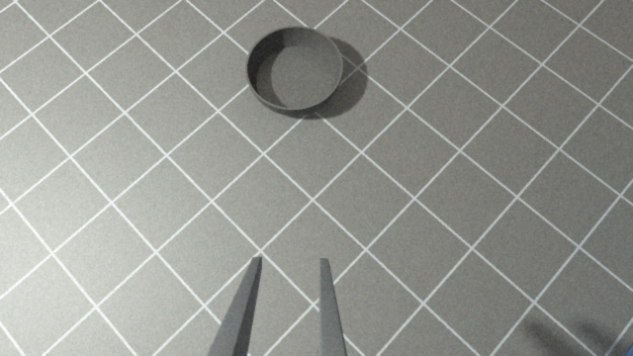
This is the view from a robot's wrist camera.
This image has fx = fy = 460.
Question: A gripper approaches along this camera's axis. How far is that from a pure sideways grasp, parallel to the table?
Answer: Around 70 deg

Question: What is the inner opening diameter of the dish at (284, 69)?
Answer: Around 2.7 in

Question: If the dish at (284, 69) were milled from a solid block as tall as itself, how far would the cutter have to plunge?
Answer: Around 0.7 in

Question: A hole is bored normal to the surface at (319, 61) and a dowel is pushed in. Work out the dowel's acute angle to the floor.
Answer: Around 89 deg

